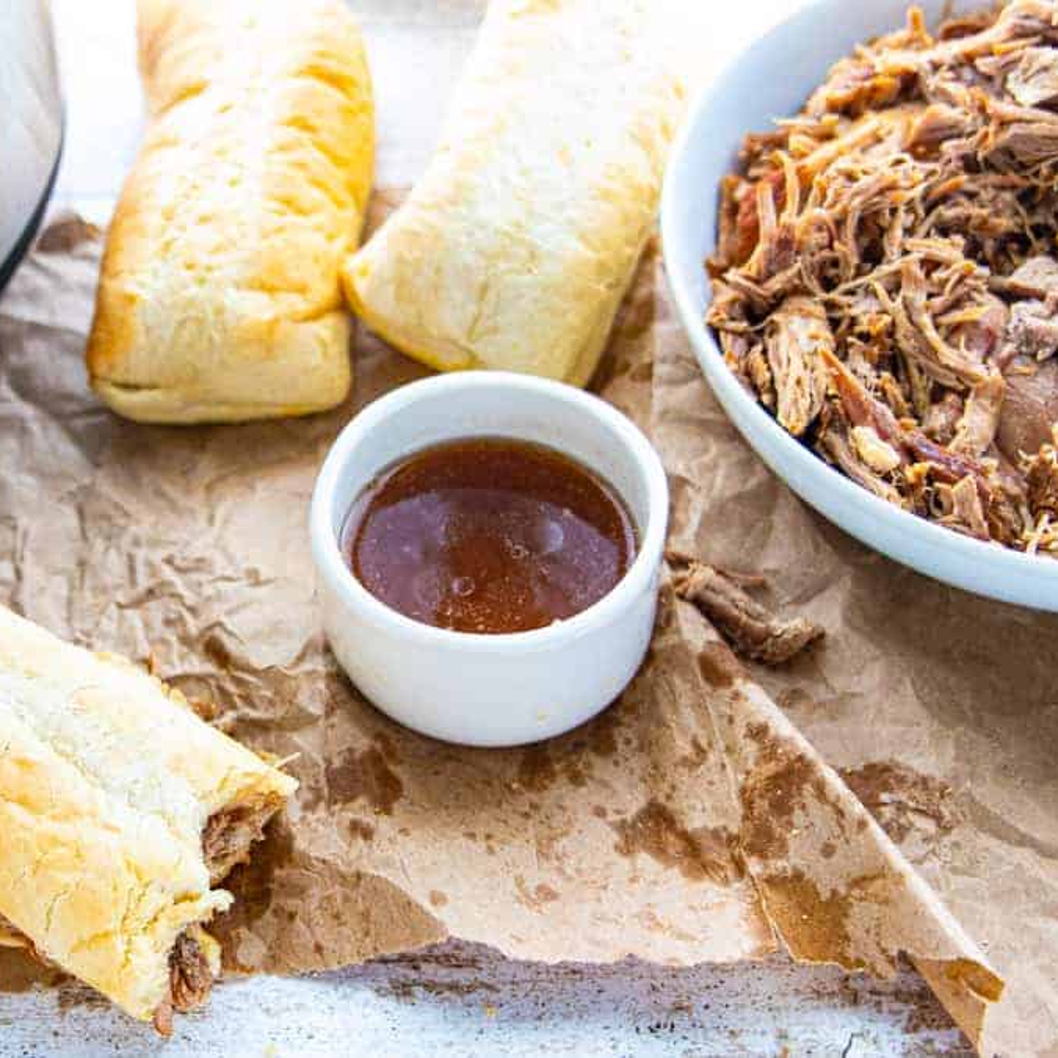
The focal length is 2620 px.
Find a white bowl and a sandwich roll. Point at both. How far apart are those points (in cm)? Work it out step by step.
White bowl: at (491, 662), depth ≈ 62.8 cm
Sandwich roll: at (22, 789), depth ≈ 61.2 cm
Difference in the image plane ≈ 11.4 cm
Depth difference = 62.8 − 61.2 = 1.6 cm
Distance = √(difference in the image plane² + depth difference²) = √(11.4² + 1.6²) = 11.5 cm
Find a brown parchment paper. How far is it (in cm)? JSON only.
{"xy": [380, 789], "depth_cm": 65.7}
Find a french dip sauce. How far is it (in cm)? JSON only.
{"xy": [488, 535], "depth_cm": 66.7}
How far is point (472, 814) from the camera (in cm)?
65.2
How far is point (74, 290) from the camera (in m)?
0.775
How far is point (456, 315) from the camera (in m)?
0.714
